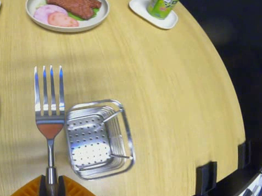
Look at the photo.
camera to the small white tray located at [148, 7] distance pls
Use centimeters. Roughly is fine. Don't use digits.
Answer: forty-five centimetres
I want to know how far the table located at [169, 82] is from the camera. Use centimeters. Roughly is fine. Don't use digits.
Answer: thirty-eight centimetres
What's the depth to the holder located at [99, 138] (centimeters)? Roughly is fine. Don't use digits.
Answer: twenty-nine centimetres
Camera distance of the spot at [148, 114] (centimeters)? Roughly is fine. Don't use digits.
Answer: thirty-four centimetres
